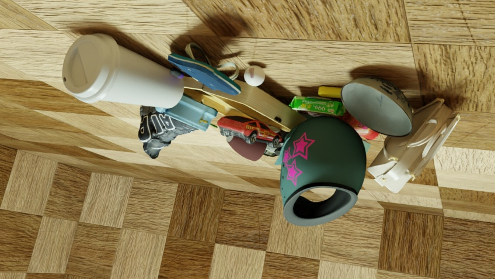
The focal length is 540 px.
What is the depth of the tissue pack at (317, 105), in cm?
115.2
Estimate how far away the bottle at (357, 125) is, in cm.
124.8
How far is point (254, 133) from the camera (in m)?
1.201
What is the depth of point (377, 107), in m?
0.976
